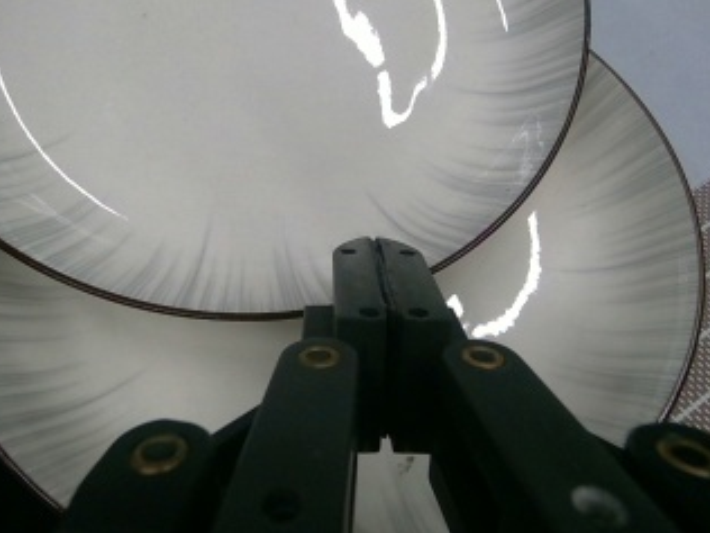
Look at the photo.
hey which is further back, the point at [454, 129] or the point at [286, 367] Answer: That would be the point at [454, 129].
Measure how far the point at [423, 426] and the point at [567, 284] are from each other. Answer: Approximately 79 mm.
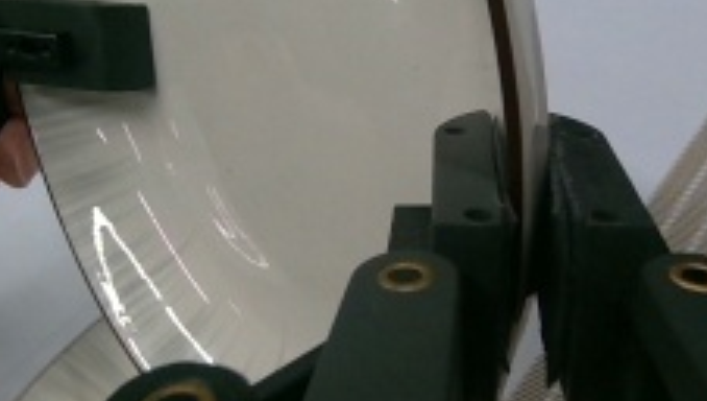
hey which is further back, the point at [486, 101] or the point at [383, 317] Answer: That would be the point at [486, 101].
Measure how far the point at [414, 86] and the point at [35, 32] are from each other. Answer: Approximately 111 mm.
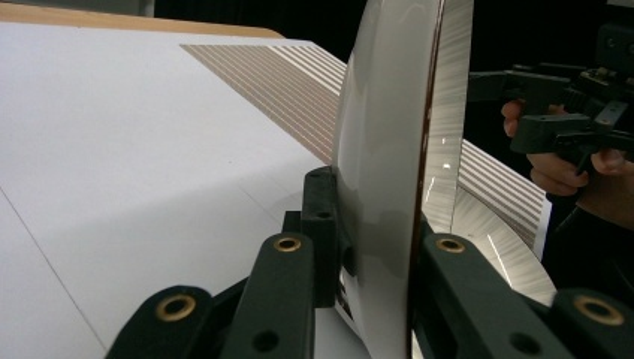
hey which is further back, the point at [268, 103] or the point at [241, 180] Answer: That would be the point at [268, 103].
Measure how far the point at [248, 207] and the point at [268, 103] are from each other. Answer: Approximately 166 mm.
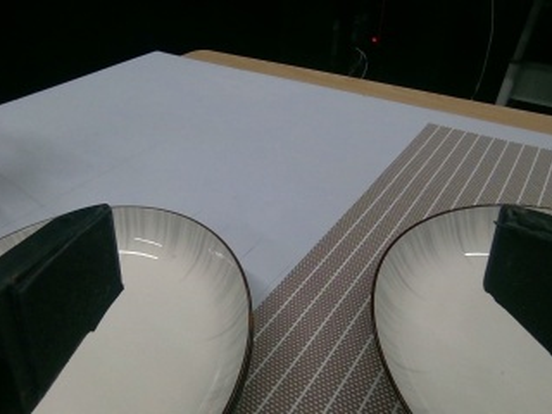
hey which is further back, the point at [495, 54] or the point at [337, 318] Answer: That would be the point at [495, 54].
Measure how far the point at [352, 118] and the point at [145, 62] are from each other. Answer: Approximately 368 mm.
